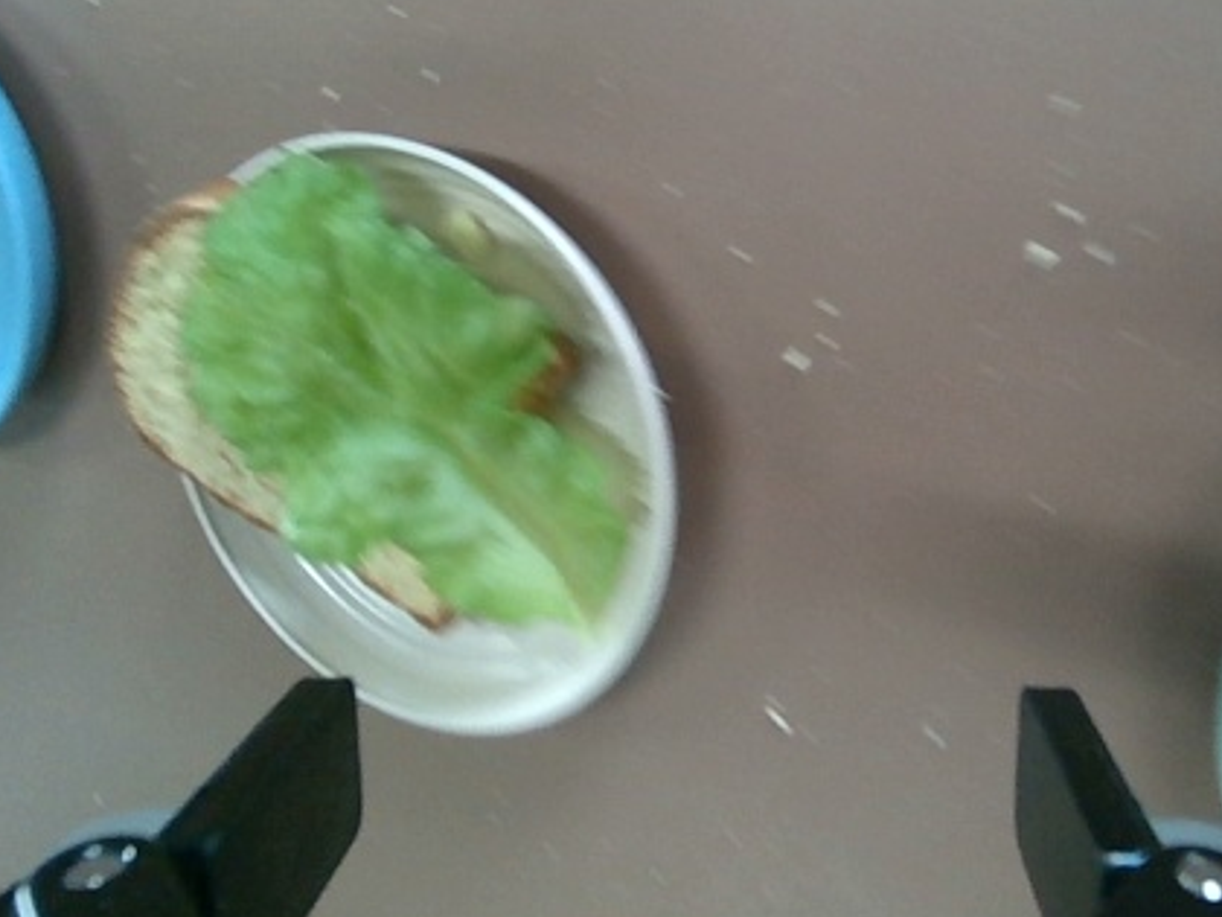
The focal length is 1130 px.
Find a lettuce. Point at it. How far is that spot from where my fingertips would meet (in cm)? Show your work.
Where the fingertips would meet: at (698, 712), depth ~ 16.4 cm
Lettuce: at (362, 368), depth ~ 33.1 cm
Ahead = object depth - fingertip depth = 33.1 - 16.4 = 16.7 cm
Right of the fingertips ~ -11.0 cm
Down from the fingertips ~ -4.0 cm
Straight-line distance = sqrt(ahead**2 + right**2 + down**2) = sqrt(16.7**2 + (-11.0)**2 + (-4.0)**2) = 20.4 cm
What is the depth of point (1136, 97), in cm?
27.1
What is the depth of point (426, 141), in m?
0.358
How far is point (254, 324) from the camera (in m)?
0.336
